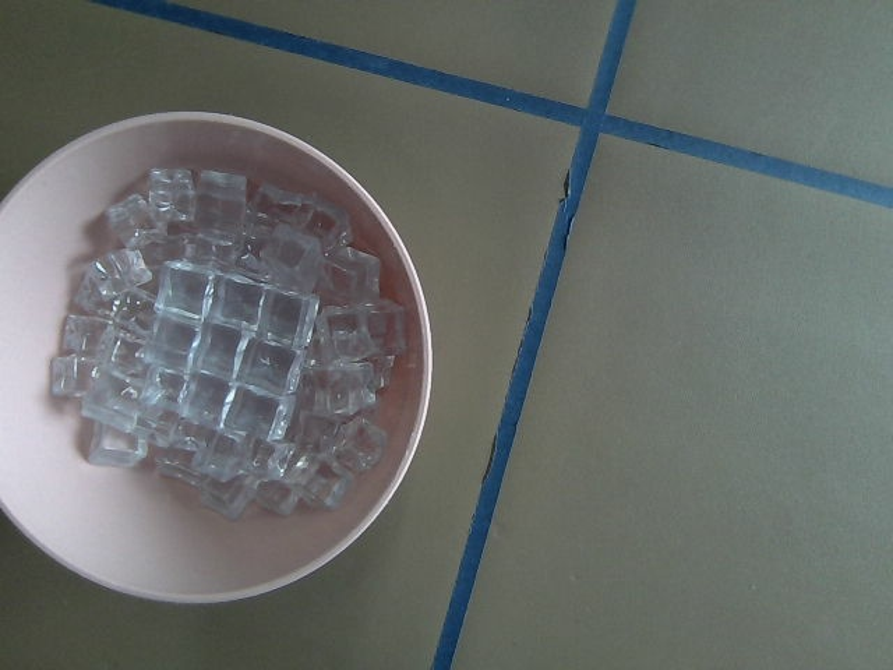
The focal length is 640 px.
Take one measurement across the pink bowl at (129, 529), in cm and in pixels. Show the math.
Actual span: about 20.1 cm
Opposite edges: (215, 115), (215, 600)
Span in pixels = 600 - 115 = 485 px
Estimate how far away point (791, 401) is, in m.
0.348
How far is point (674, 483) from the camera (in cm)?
35.1
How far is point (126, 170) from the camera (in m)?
0.293
